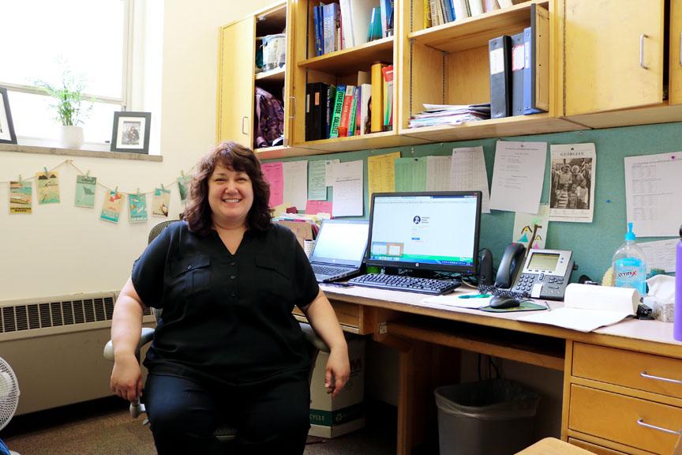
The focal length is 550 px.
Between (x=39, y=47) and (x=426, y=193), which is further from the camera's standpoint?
(x=39, y=47)

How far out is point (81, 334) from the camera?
2518 millimetres

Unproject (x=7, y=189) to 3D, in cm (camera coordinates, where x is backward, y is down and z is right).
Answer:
(-239, -17, -146)

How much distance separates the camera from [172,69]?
2918 mm

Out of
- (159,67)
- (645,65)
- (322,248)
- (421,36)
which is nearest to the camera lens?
(645,65)

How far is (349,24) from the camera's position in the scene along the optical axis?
234 centimetres

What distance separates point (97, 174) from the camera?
8.67 ft

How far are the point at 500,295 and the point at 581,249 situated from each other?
447mm

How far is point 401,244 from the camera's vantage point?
2201 mm

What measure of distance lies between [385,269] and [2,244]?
168 centimetres

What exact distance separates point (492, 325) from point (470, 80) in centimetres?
111

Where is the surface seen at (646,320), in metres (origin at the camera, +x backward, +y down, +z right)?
(-1.44, 0.25, 0.81)

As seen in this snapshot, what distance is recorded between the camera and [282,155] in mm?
2891

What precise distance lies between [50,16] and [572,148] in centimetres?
259

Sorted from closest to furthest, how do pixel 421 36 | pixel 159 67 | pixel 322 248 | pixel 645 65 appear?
pixel 645 65
pixel 421 36
pixel 322 248
pixel 159 67

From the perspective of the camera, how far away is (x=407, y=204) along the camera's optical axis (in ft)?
7.25

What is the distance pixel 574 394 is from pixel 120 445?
6.00ft

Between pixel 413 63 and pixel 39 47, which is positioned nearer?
pixel 413 63

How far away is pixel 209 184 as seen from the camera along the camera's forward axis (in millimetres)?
1630

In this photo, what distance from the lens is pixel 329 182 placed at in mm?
2756

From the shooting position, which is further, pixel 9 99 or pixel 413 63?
pixel 9 99

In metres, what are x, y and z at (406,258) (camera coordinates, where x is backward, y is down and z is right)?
(-2.18, 0.12, 0.26)

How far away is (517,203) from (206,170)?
1.15 m
